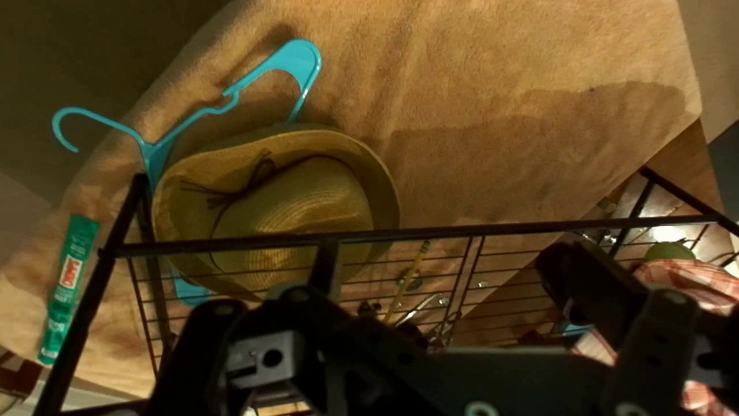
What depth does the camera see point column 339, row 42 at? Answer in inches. 18.8 in.
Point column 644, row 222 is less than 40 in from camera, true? Yes.
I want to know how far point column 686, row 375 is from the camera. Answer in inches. 3.2 in.
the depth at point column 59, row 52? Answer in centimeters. 100.6 cm.
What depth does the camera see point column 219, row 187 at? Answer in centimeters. 50.4 cm.
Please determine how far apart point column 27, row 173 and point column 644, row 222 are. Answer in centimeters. 143.8 cm.
